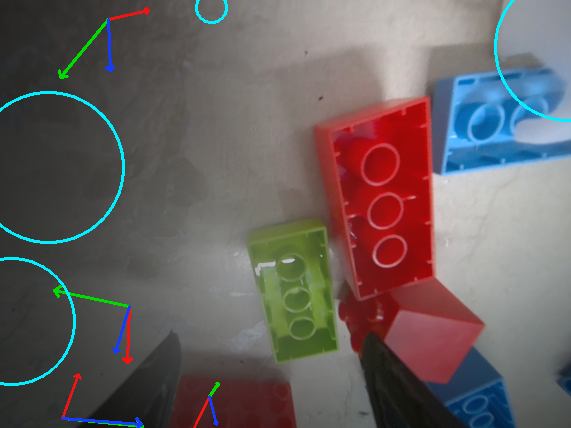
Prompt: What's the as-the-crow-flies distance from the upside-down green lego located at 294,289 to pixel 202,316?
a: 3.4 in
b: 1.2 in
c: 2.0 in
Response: c: 2.0 in

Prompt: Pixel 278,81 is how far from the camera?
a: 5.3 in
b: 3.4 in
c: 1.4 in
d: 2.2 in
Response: b: 3.4 in

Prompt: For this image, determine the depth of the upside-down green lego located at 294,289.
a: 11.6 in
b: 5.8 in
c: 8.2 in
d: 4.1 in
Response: d: 4.1 in

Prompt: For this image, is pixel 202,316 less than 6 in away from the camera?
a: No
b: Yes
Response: b: Yes

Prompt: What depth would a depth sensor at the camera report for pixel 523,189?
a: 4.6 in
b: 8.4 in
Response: a: 4.6 in

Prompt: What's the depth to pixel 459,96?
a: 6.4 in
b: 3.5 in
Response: b: 3.5 in

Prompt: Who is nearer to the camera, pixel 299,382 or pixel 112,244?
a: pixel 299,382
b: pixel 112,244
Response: b: pixel 112,244

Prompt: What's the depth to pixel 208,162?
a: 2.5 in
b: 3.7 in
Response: b: 3.7 in

